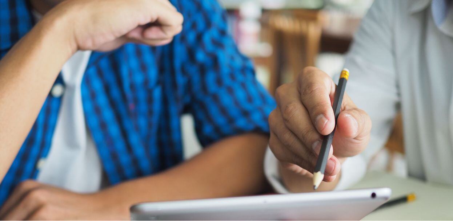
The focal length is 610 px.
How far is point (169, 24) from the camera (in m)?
0.816
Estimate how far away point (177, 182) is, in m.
0.837
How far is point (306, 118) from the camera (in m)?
0.628
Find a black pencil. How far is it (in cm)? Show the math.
Position in the image: (330, 136)
Opposite edges: (315, 189), (345, 68)
Apparent span = √((345 - 315)² + (189 - 68)²) = 125 px
Physical span ≈ 12.0 cm
Distance from the camera = focal length × physical span / apparent span = 610 × 12.0 / 125 = 58.6 cm
